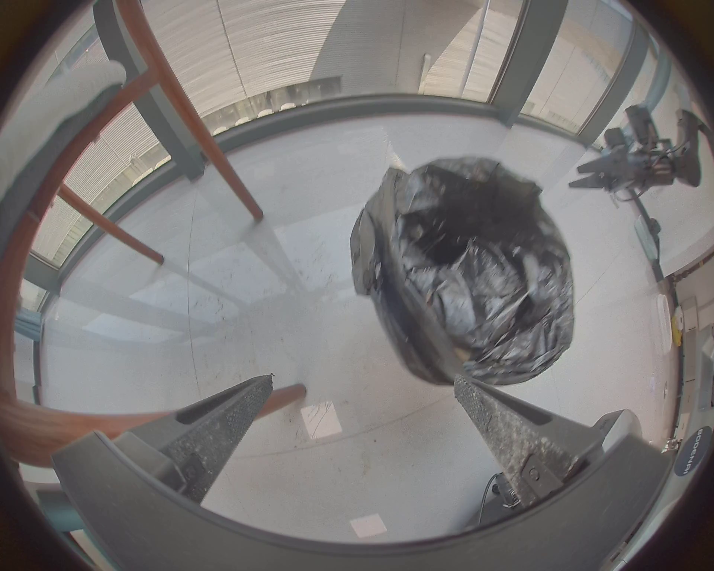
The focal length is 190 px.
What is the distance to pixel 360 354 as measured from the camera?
1.158 feet

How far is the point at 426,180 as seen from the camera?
0.582 feet

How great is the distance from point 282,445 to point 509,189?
525 mm

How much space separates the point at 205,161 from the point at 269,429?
831mm

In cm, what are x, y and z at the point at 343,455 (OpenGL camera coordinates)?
(-2.3, -31.5, -28.9)

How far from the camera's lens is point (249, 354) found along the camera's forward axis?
349mm

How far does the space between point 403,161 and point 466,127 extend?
1.513ft

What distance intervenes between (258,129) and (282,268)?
1.825 feet

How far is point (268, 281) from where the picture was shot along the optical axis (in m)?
0.394

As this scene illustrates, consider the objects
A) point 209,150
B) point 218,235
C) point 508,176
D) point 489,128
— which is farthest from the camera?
point 489,128

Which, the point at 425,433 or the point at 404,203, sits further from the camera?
the point at 425,433

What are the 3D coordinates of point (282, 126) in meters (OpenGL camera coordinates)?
(-0.262, 0.572, -0.541)

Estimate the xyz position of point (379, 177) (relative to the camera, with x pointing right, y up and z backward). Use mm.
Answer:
(65, 299, -485)

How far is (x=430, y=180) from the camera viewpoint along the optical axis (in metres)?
0.178

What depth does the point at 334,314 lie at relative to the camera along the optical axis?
1.233ft

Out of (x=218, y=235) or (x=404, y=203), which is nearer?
(x=404, y=203)

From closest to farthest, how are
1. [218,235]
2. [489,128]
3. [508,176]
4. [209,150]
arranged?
1. [508,176]
2. [209,150]
3. [218,235]
4. [489,128]

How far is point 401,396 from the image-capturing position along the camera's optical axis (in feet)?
1.075

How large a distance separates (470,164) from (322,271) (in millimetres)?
320

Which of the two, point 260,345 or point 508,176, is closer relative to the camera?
point 508,176

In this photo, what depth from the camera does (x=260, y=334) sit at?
0.361 meters

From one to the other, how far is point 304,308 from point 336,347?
10.0 cm

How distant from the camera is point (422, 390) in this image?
330mm
